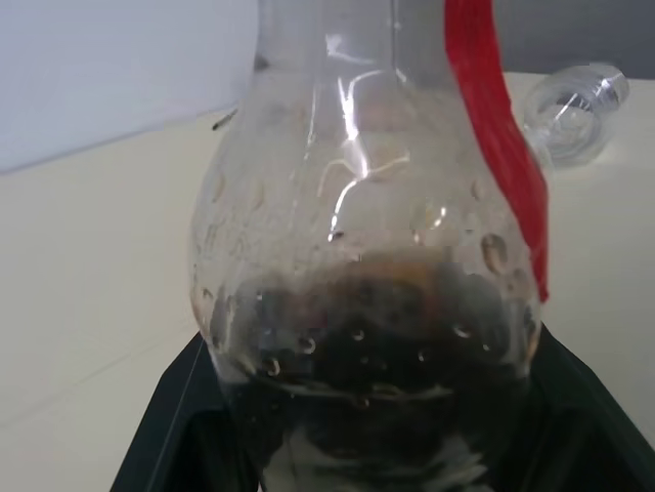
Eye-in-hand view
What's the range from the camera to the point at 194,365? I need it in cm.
7.0 cm
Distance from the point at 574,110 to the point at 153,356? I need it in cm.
37.7 cm
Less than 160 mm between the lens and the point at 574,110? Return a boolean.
false
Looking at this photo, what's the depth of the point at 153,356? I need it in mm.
205 mm
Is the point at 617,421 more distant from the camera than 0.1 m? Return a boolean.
false
